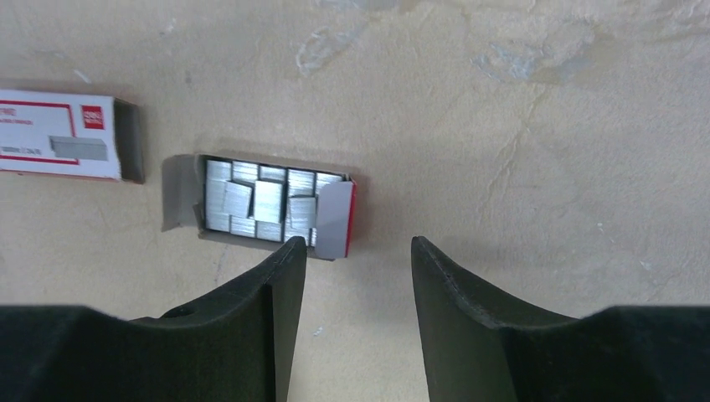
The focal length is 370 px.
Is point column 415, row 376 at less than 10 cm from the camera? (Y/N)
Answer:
N.
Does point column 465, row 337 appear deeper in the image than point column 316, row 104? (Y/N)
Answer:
N.
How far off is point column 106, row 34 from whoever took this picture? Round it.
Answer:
About 16 cm.
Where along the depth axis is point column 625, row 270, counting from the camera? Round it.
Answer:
About 16 cm.
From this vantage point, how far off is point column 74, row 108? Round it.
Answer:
About 16 cm.
